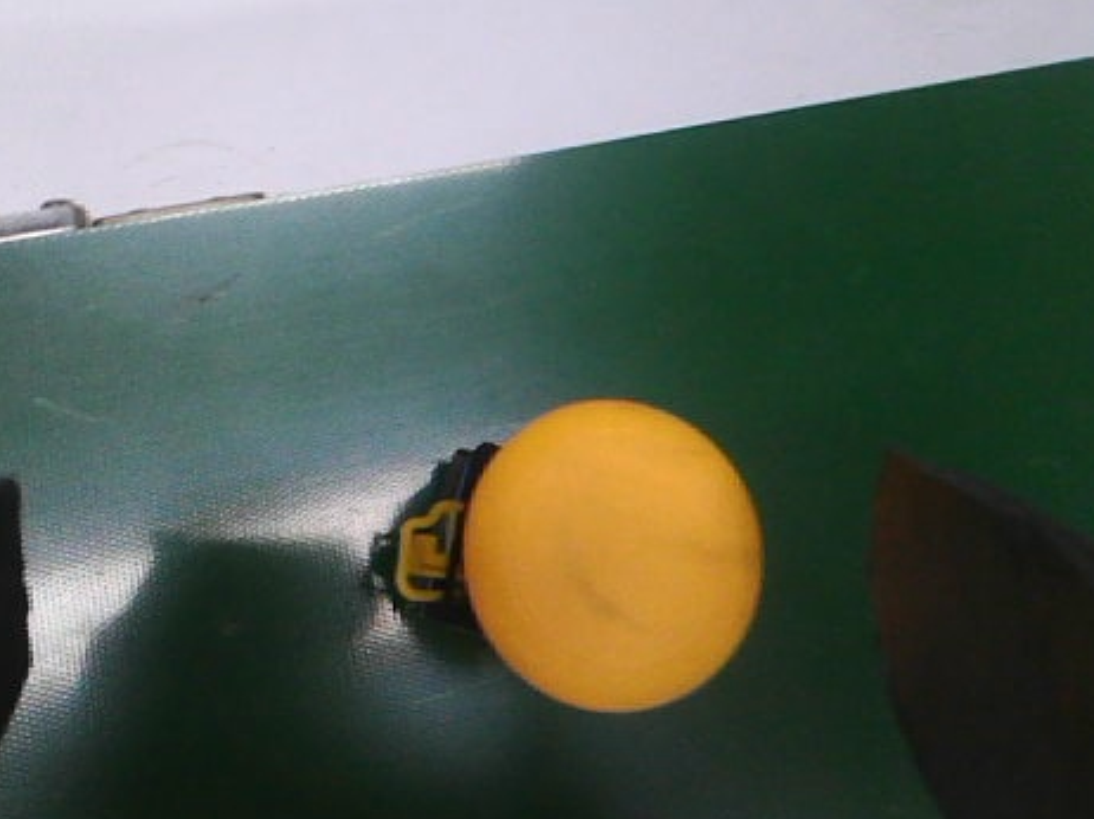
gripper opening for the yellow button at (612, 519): 3.7 centimeters
